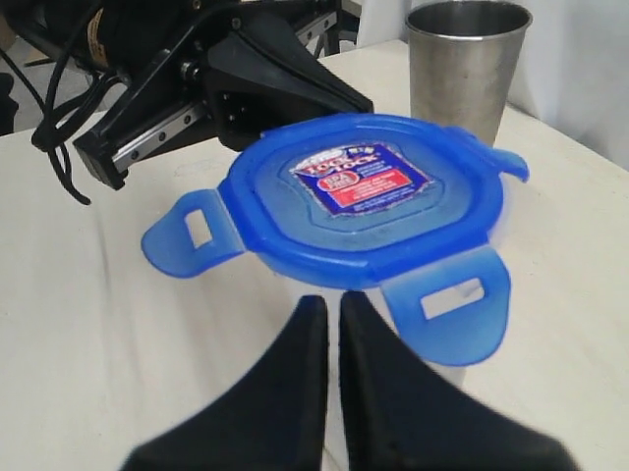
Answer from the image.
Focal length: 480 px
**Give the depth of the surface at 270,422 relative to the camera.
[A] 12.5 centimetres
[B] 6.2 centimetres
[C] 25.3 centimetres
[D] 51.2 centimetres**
B

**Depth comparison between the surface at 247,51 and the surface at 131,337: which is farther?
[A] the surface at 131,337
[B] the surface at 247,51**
A

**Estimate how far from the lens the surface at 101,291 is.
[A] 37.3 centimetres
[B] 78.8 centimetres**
A

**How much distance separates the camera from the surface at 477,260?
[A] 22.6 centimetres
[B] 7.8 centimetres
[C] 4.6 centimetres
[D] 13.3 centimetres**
D

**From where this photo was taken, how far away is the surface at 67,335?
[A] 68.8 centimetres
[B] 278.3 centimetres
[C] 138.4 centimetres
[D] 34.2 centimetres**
D

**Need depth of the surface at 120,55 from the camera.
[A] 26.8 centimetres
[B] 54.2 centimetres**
A

